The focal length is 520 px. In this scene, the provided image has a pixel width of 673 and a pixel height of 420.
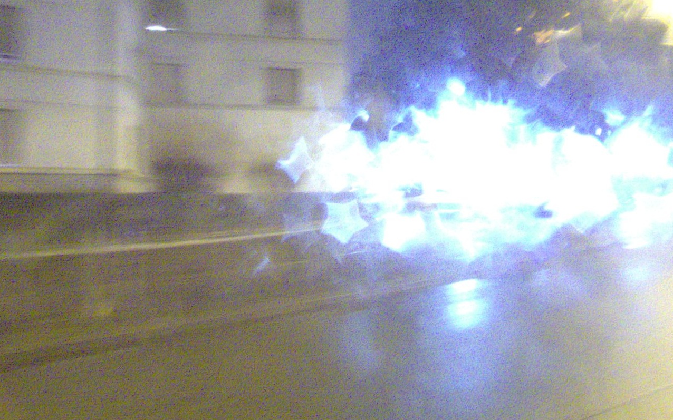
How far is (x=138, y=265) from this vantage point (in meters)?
9.01

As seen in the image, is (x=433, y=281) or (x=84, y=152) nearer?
(x=433, y=281)

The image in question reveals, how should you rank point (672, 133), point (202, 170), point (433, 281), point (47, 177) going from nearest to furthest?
point (433, 281), point (202, 170), point (47, 177), point (672, 133)

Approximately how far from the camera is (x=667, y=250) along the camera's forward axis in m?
11.0

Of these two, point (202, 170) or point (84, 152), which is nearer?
point (202, 170)

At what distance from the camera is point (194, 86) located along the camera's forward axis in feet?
72.9

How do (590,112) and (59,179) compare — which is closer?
(59,179)

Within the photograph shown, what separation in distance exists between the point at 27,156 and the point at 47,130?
3.15 feet

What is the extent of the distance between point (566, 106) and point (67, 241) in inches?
1036

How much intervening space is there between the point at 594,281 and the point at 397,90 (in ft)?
124

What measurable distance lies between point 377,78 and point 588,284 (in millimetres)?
36585

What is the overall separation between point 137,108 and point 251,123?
4.85 metres

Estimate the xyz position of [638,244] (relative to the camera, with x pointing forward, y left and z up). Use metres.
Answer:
(12.10, -6.73, -0.72)

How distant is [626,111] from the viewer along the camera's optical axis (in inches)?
1242

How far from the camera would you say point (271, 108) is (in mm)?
22983

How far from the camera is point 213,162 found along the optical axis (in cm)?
1481

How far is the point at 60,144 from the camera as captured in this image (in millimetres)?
15761

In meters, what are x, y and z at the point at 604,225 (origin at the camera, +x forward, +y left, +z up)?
(17.53, -8.70, -0.45)

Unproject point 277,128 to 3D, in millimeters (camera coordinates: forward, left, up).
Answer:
(23100, 2694, 3517)

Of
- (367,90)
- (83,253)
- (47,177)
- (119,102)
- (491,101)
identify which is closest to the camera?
(83,253)

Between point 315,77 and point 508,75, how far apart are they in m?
10.6

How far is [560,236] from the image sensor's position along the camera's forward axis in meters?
12.8

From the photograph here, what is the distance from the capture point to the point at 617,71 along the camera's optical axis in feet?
104
